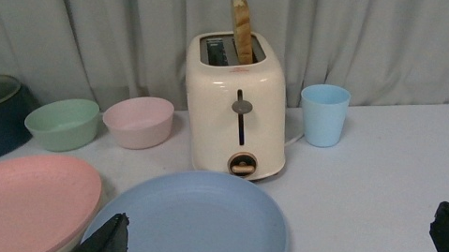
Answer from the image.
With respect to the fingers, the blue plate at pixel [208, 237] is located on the left.
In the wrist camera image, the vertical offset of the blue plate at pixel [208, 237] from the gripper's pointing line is 0.26 m down.
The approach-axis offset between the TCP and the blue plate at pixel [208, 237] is 0.25 m.
